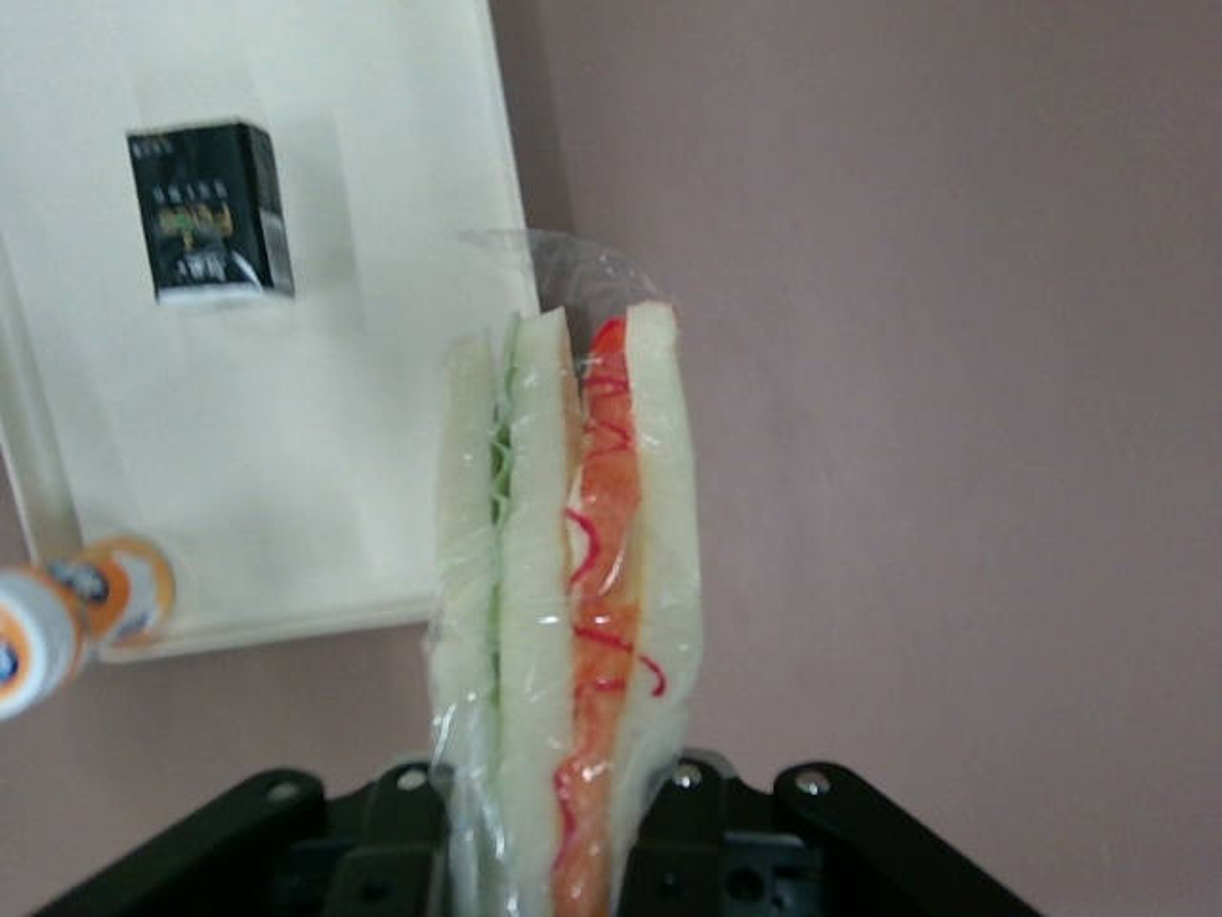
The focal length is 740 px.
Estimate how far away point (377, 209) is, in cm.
33.6
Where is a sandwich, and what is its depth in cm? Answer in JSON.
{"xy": [564, 612], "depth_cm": 12.4}
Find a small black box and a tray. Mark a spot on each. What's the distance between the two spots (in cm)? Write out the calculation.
Small black box: pixel (210, 211), depth: about 31.0 cm
Tray: pixel (344, 459), depth: about 35.2 cm
Gap in the image plane: about 11.4 cm
Depth gap = 35.2 - 31.0 = 4.2 cm
Distance = sqrt(gap in the image plane^2 + depth gap^2) = sqrt(11.4^2 + 4.2^2) = 12.1 cm
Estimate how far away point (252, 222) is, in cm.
31.2
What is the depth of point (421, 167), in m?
0.33
